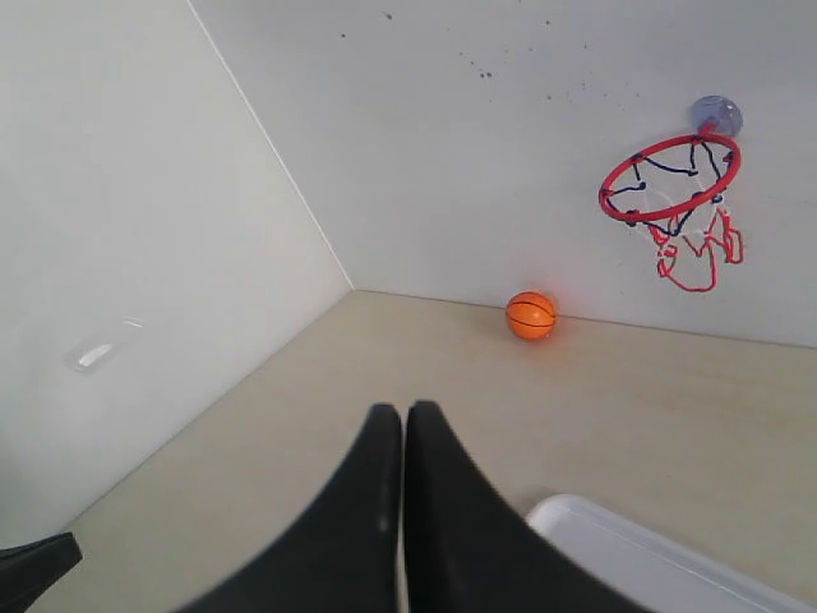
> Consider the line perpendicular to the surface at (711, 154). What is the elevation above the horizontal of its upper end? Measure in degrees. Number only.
10
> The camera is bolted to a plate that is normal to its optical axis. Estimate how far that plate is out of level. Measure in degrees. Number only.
66
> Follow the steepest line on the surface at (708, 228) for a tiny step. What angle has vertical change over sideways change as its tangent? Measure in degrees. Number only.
83
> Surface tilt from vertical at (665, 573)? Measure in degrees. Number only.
89
